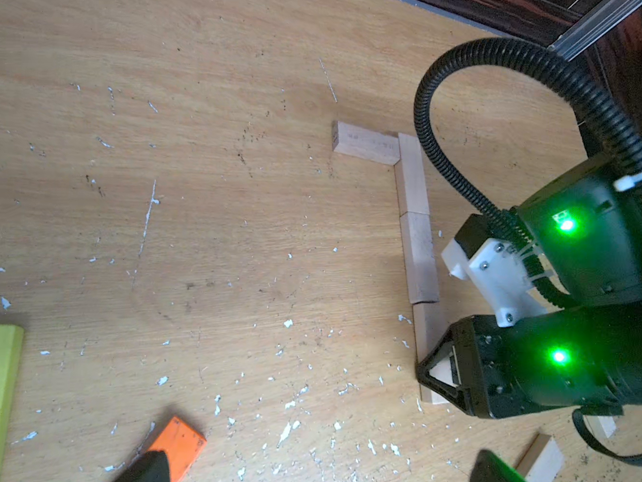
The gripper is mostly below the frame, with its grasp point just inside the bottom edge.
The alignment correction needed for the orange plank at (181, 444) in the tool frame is 3 inches left and 4 inches down.
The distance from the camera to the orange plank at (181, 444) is 9 inches.
